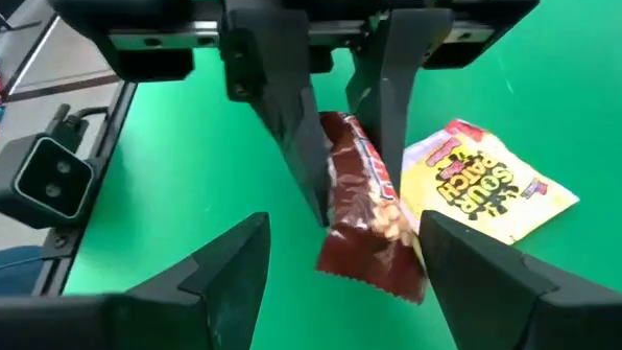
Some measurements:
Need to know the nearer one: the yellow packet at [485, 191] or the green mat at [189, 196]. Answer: Pretty sure it's the yellow packet.
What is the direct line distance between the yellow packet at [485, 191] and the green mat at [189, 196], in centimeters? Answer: About 18.4cm, straight-line.
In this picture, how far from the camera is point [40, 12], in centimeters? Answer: Its depth is about 235.5cm.
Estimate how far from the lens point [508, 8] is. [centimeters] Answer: 14.2cm.
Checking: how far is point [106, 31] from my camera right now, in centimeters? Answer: Point [106, 31] sits about 12.2cm away.
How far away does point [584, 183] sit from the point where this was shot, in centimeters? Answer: It's about 18.4cm away.
